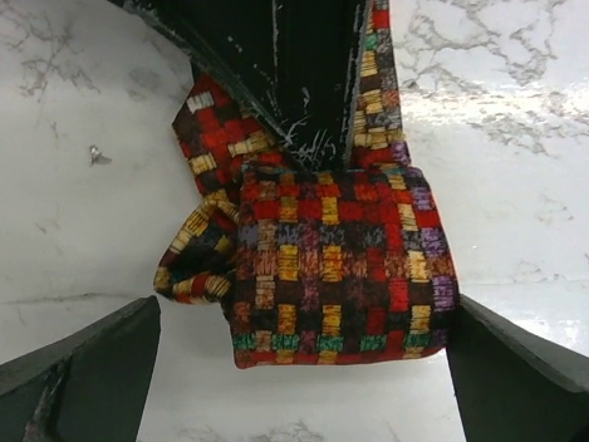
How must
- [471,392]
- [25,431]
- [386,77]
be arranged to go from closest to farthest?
[25,431] < [471,392] < [386,77]

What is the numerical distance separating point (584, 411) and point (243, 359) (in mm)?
86

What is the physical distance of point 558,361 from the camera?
91 millimetres

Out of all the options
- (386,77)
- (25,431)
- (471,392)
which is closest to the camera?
(25,431)

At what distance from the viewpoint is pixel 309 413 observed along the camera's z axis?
0.623ft

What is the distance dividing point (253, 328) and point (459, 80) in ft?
0.396

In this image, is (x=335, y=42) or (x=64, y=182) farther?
(x=64, y=182)

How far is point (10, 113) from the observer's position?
0.624ft

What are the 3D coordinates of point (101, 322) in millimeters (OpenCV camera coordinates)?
(-47, 25, 120)

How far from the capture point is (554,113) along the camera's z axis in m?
0.183

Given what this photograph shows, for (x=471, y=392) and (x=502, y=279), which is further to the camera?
(x=502, y=279)

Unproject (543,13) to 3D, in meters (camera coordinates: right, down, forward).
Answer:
(0.092, -0.076, 0.182)

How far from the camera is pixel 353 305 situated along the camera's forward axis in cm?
13.1

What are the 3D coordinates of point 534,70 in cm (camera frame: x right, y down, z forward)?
(8.9, -5.6, 18.3)

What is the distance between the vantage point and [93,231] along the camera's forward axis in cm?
19.0

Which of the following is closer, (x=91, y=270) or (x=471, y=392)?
(x=471, y=392)

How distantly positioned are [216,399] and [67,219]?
0.298 ft

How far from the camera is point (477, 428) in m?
0.117

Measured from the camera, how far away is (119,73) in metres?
0.188

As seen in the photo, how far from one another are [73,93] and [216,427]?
14.0 cm

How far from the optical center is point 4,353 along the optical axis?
193mm

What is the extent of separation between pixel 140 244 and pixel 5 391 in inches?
4.46

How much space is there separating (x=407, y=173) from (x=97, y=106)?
11.8 cm
